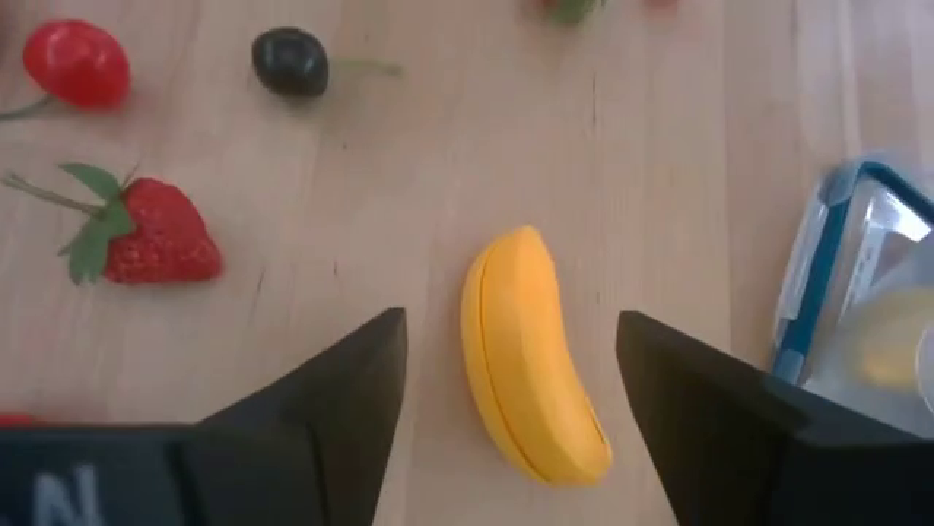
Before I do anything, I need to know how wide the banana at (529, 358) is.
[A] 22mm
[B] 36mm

[B]

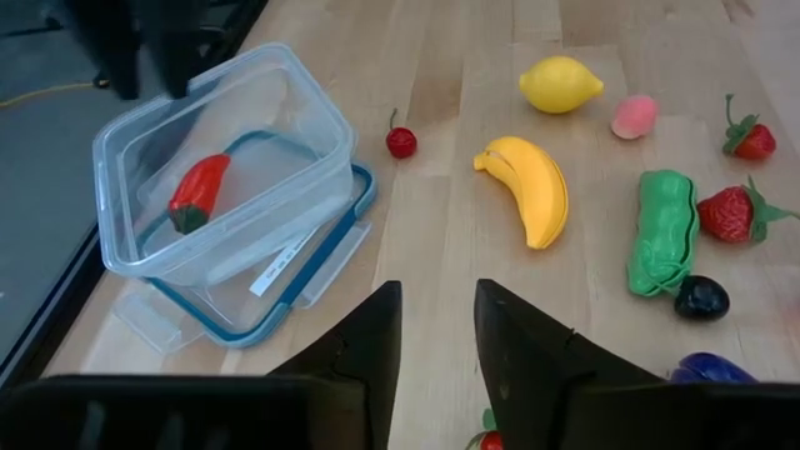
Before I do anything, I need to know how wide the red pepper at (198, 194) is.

30mm.

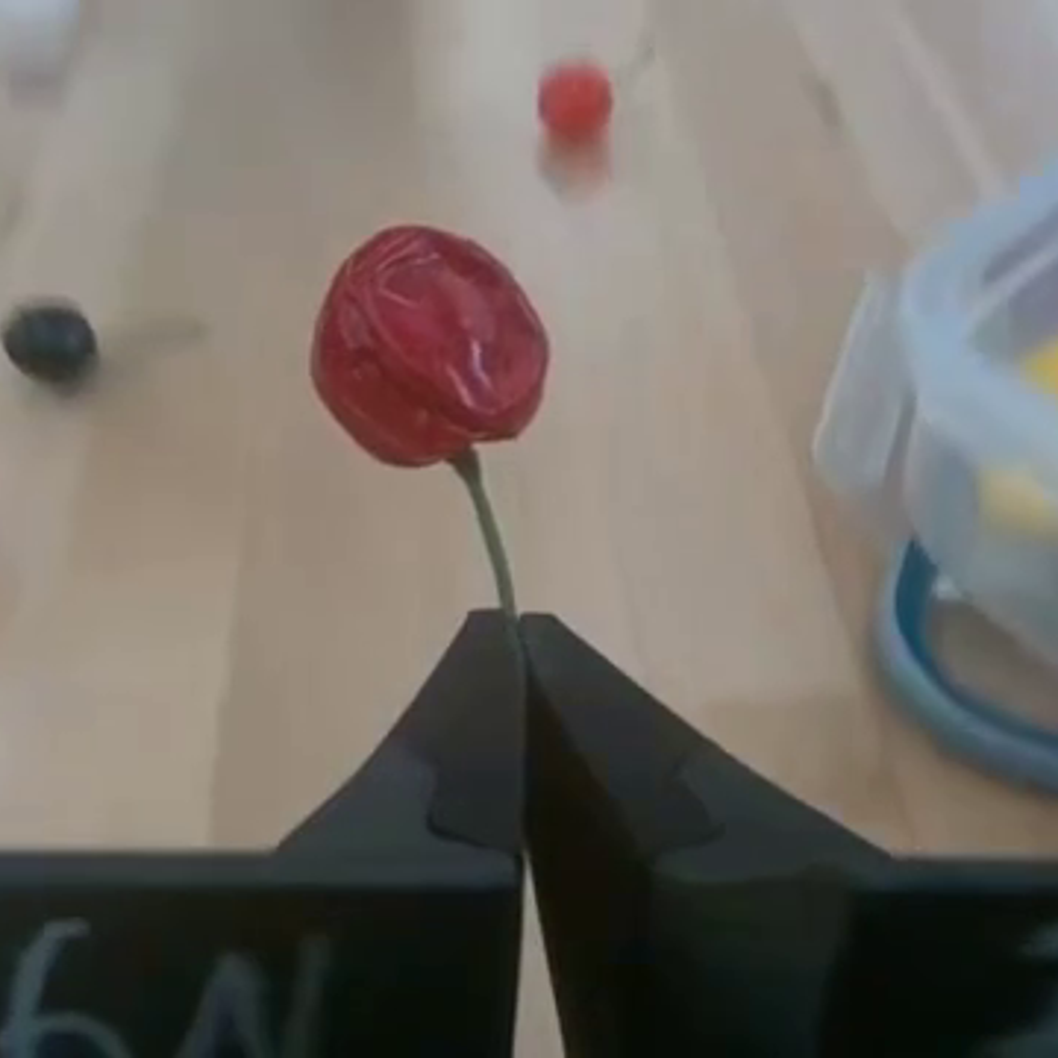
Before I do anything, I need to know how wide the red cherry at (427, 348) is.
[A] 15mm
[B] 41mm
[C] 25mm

[C]

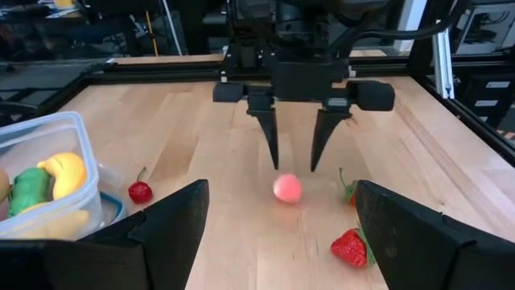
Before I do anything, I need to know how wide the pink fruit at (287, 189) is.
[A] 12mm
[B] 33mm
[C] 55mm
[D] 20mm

[B]

